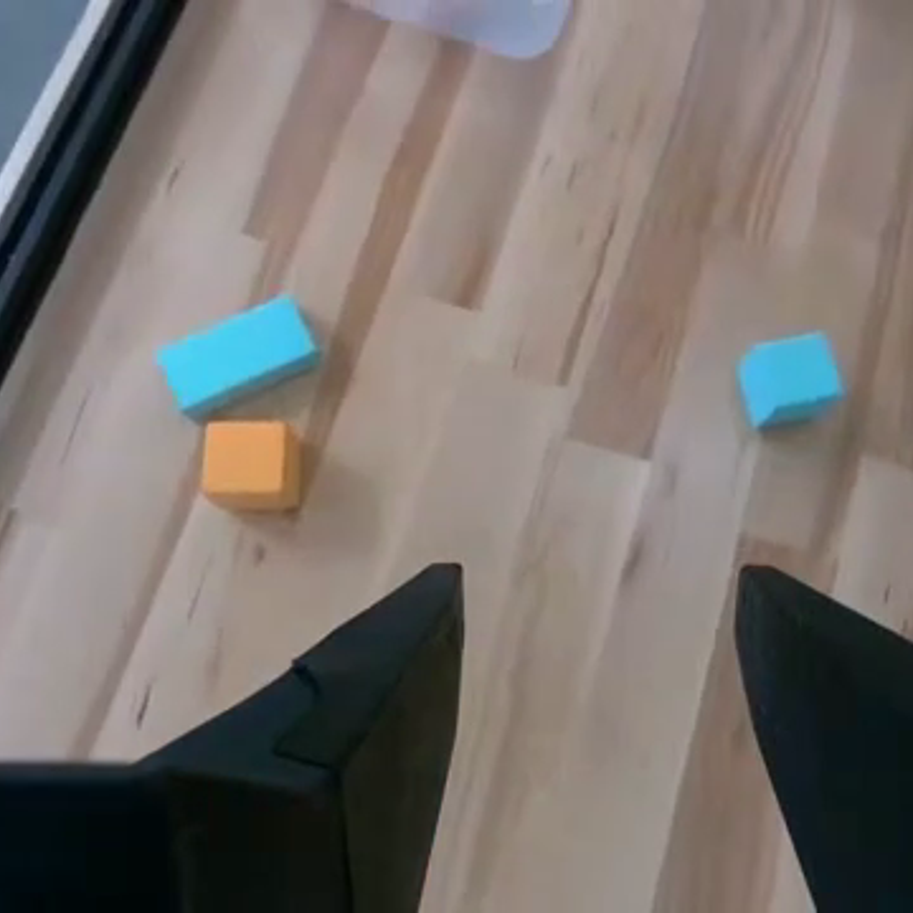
Jaw opening for the small teal block at pixel (254, 351)?
1) 20 millimetres
2) 32 millimetres
2) 32 millimetres
how wide would u say the orange block at pixel (254, 447) is
1) 35 millimetres
2) 20 millimetres
1) 35 millimetres
Tell me the distance from the viewpoint to the small teal block at pixel (254, 351).
1) 595 millimetres
2) 344 millimetres
2) 344 millimetres
What is the true length of the small teal block at pixel (254, 351), not its size in pixels?
1) 32 millimetres
2) 9 millimetres
3) 17 millimetres
4) 60 millimetres
4) 60 millimetres
